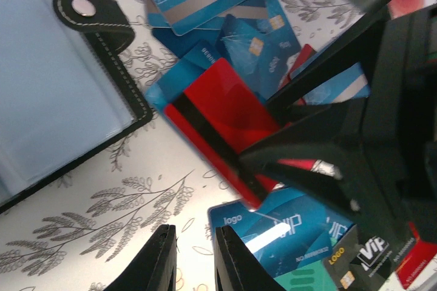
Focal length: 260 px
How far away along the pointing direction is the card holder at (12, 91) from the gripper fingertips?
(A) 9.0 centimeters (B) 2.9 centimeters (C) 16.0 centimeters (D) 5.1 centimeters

D

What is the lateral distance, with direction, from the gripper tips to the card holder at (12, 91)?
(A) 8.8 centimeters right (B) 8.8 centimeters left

B

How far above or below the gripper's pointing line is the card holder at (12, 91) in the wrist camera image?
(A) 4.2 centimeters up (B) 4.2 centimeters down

A

